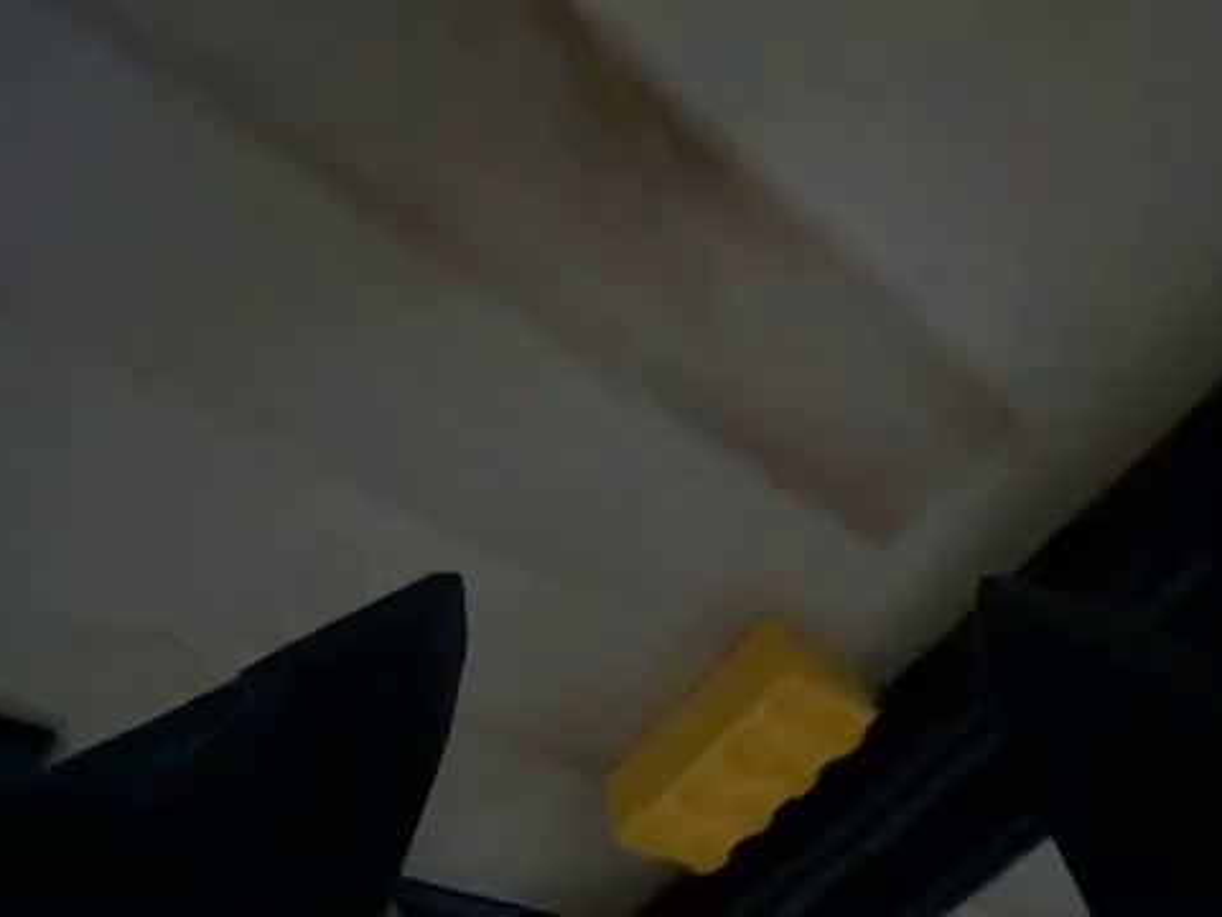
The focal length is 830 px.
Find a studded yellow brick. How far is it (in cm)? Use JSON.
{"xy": [775, 717], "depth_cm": 20.0}
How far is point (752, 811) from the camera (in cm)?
21.6
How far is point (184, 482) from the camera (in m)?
0.154
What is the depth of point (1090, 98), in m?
0.150
